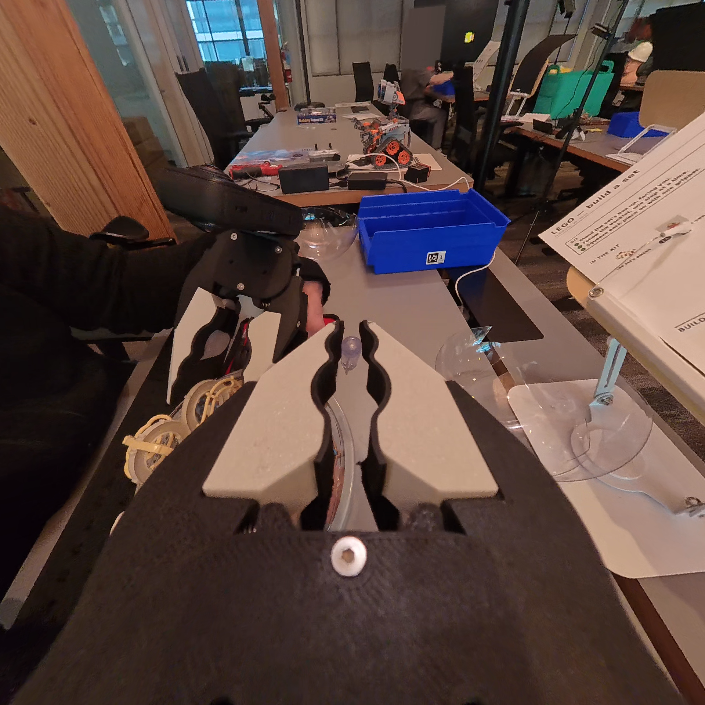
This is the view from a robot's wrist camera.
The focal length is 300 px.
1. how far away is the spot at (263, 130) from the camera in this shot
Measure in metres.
The spot at (263, 130) sits about 1.582 m away.
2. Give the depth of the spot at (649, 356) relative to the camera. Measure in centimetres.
Around 24.8 cm.
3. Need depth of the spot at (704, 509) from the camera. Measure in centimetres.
Around 27.7 cm.
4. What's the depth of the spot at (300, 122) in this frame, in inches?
66.8 in from the camera.
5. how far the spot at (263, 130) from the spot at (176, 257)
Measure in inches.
Roughly 63.2 in in a straight line.
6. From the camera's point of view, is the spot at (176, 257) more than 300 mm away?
Yes
